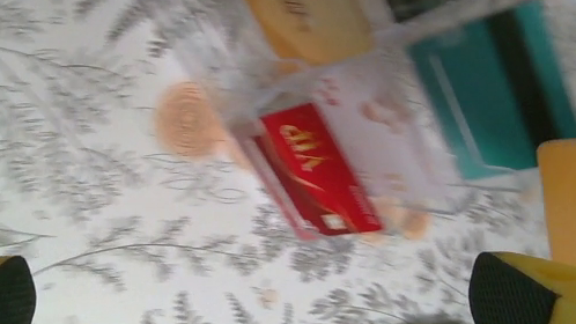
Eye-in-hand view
Prompt: If the teal card seen at (493, 87) slid into the red card seen at (319, 174), which way would the red card seen at (319, 174) get knocked from the camera's view, right or left?
Response: left

Prompt: A crop window is centered on the teal card seen at (493, 87). To re-center it on the red card seen at (319, 174), which way should it slide, right or left?
Response: left

Prompt: If the screen darkens row by row starting at the top, which of the red card seen at (319, 174) or the teal card seen at (493, 87) goes dark first?
Response: the teal card

Prompt: If you spun the picture half a turn, which of the red card seen at (319, 174) or the teal card seen at (493, 87) would sit lower in the frame?
Response: the teal card

